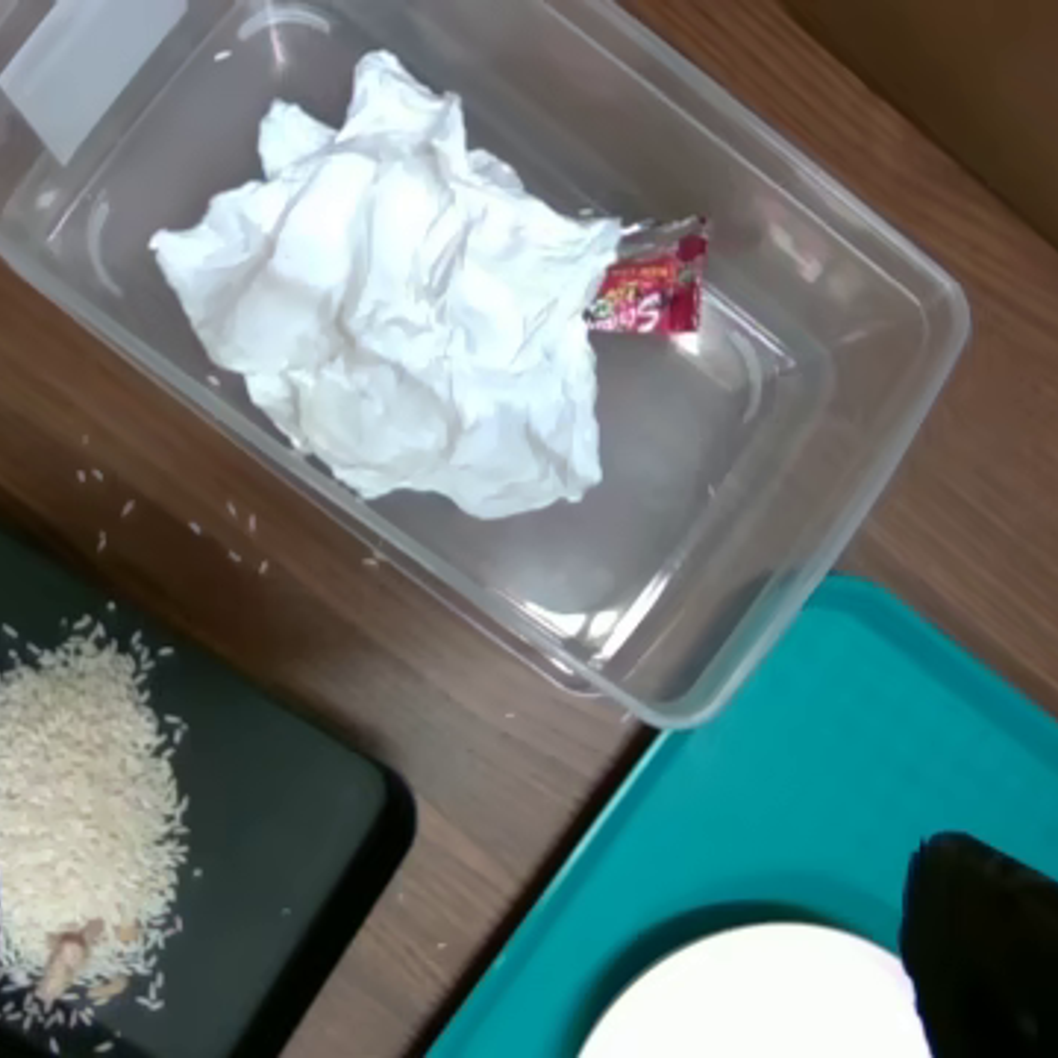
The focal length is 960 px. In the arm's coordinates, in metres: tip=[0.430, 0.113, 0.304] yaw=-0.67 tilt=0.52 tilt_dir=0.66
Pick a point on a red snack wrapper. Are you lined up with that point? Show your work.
Red snack wrapper: pixel (648, 298)
Spot straight below the gripper: (353, 644)
Offset right in the picture ≈ 0.120 m
Offset up in the picture ≈ 0.145 m
Picture right, in the arm's axes = (cos(yaw), sin(yaw)) = (cos(-0.67), sin(-0.67)) = (0.784, -0.621)
Picture up, in the arm's axes = (-sin(yaw), cos(yaw)) = (0.621, 0.784)
Move = offset right × picture right + offset up × picture up = 0.120 × (0.784, -0.621) + 0.145 × (0.621, 0.784) = (0.184, 0.039) m
Goal = tip + move = (0.430, 0.113) + (0.184, 0.039) = (0.614, 0.152) m
Length of the move = √(0.184² + 0.039²) = 0.188 m
Lined up (within 0.02 m)? 0.188 ≥ 0.02, so no
